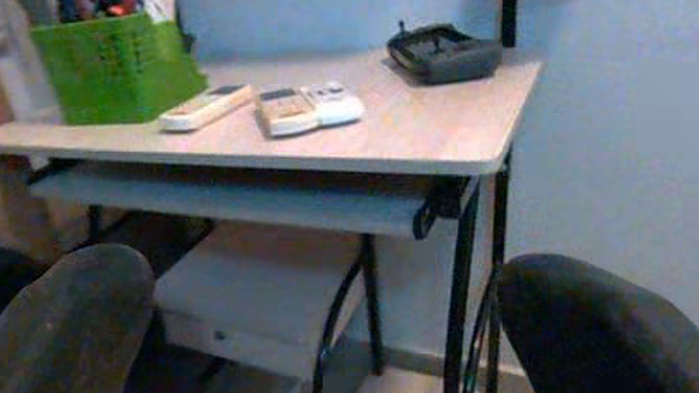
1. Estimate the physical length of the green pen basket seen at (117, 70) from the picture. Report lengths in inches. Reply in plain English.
The estimated length of the green pen basket seen at (117, 70) is 6.9 in.
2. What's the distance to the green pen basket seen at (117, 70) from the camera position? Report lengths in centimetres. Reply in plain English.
The distance from the camera to the green pen basket seen at (117, 70) is 63.9 cm.
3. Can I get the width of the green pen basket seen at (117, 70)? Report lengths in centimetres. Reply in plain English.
The width of the green pen basket seen at (117, 70) is 11.7 cm.
